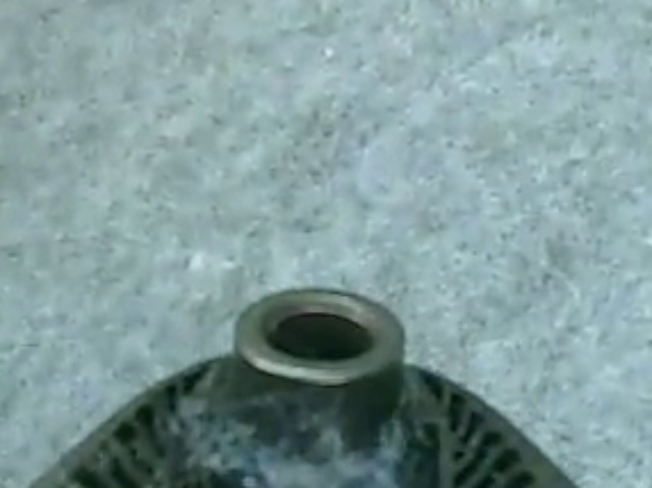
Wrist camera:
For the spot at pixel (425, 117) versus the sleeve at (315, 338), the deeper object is the spot at pixel (425, 117).
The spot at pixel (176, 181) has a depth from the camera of 0.203 metres.
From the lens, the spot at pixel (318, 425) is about 0.103 metres away.
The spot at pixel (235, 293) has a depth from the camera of 0.195 metres.
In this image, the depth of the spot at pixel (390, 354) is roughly 0.105 metres.
